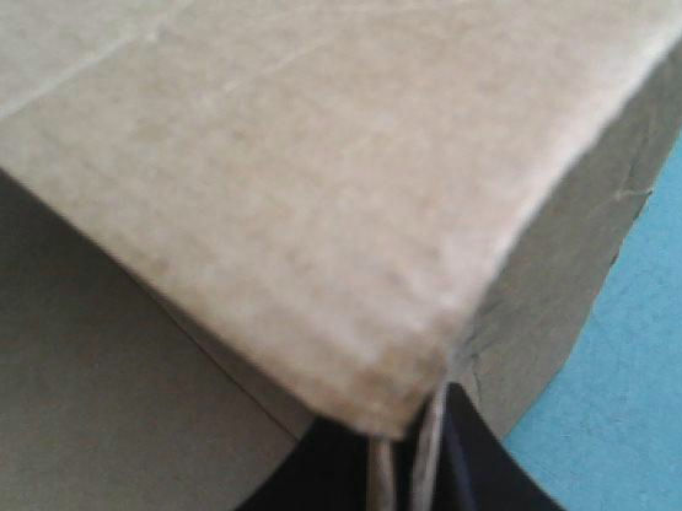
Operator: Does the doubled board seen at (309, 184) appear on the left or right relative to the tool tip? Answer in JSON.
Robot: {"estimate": "left"}
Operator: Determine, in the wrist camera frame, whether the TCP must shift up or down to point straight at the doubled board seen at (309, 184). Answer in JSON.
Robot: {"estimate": "up"}
